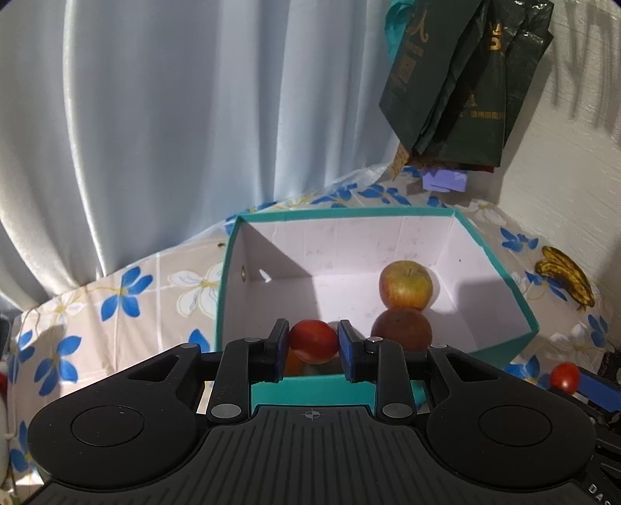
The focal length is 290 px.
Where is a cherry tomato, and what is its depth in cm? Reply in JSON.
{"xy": [313, 340], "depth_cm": 14.0}
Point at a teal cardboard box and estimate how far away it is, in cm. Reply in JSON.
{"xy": [294, 265], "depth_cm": 39.3}
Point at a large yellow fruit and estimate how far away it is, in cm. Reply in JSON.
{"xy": [406, 284], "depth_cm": 32.7}
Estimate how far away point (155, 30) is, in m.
0.25
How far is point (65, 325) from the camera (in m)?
0.32
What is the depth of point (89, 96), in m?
0.24
